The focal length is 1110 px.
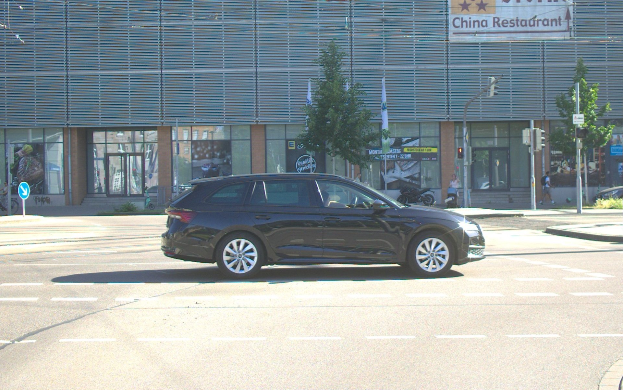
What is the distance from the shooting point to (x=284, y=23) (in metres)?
62.7

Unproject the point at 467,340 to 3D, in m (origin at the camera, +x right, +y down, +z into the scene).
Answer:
(1.47, 1.38, 10.36)

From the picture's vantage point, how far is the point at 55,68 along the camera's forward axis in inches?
2483

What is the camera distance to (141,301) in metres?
13.0

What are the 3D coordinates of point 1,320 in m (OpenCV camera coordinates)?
(-3.14, 1.30, 11.30)

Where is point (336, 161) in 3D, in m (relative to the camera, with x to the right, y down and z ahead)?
(1.57, -1.68, 63.11)

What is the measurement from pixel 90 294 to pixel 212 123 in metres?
49.4

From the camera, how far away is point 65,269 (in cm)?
1700

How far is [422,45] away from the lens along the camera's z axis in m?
62.3

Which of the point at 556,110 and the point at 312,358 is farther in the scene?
the point at 556,110

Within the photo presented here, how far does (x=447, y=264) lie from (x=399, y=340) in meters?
5.47

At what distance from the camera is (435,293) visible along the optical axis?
45.6ft

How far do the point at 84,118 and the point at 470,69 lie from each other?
2197 centimetres

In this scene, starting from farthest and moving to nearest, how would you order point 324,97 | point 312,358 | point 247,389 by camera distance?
point 324,97 → point 312,358 → point 247,389

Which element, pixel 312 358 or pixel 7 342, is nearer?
pixel 312 358

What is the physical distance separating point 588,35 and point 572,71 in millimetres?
2149

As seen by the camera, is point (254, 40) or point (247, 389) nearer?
point (247, 389)

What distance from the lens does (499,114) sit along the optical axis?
6208cm

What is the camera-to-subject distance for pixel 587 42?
2436 inches

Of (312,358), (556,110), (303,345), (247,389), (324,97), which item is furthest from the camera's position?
(556,110)

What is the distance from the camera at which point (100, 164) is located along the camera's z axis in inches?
2585

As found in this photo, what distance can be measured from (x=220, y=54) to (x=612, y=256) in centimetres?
4560

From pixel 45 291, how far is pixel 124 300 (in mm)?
1424
